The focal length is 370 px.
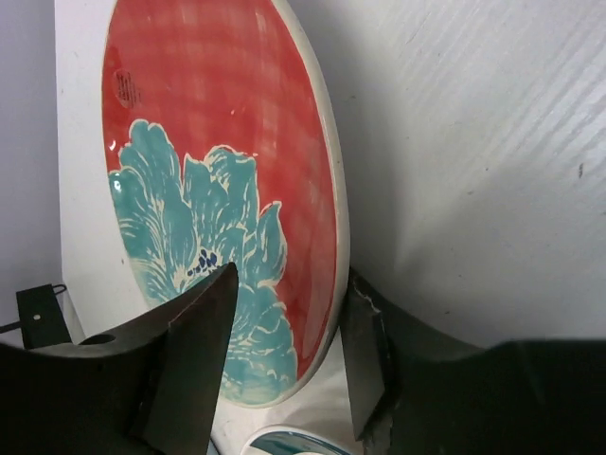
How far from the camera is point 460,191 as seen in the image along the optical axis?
0.342ft

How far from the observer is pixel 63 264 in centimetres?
63.0

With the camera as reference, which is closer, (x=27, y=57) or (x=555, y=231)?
(x=555, y=231)

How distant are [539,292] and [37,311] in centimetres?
73.0

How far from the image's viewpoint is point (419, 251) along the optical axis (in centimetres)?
11.8

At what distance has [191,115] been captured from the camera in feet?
0.610

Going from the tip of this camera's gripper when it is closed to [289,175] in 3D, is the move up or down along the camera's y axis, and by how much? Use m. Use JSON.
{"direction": "up", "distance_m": 0.037}

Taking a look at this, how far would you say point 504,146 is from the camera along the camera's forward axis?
94 millimetres

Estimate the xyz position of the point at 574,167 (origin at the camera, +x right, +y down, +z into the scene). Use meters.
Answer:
(0.062, -0.015, 0.084)

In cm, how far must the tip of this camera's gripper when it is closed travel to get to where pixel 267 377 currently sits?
5.0

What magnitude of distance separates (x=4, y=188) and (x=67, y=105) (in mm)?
219

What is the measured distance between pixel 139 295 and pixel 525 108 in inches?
13.62

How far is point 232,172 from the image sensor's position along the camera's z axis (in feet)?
0.556

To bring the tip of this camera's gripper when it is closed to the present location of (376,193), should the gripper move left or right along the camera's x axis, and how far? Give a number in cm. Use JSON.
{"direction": "right", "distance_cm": 3.1}

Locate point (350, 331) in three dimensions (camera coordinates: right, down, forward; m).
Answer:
(0.014, 0.030, 0.113)

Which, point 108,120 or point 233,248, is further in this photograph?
point 108,120

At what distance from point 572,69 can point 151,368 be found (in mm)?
106

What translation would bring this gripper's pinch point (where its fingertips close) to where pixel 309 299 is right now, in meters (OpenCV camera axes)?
(0.008, 0.007, -0.015)

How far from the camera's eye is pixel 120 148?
0.792ft

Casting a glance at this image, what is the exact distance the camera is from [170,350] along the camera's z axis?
0.247 ft

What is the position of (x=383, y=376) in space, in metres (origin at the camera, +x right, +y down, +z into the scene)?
(0.015, 0.027, 0.069)

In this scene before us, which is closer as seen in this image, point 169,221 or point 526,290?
point 526,290

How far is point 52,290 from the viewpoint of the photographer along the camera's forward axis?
638 millimetres

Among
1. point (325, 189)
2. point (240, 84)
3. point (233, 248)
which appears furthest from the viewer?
point (233, 248)

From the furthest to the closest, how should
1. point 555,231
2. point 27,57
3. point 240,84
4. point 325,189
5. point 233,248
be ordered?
point 27,57, point 233,248, point 240,84, point 325,189, point 555,231

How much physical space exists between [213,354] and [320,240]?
48 mm

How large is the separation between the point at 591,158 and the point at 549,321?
0.041 m
